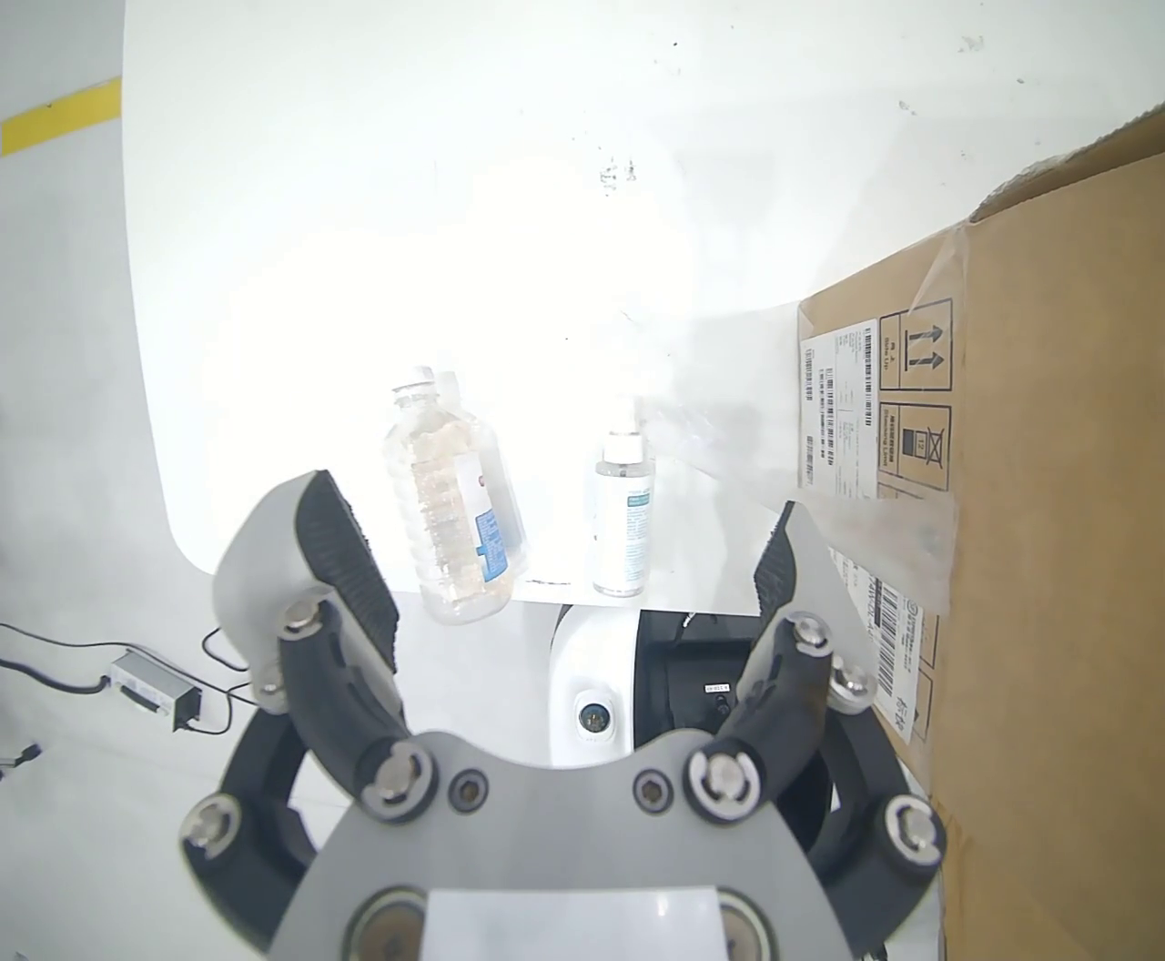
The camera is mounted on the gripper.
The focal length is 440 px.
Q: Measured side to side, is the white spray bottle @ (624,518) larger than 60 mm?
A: No.
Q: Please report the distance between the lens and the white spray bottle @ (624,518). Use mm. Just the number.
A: 300
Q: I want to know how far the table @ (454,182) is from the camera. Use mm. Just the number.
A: 304
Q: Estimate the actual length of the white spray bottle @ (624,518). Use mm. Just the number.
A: 143
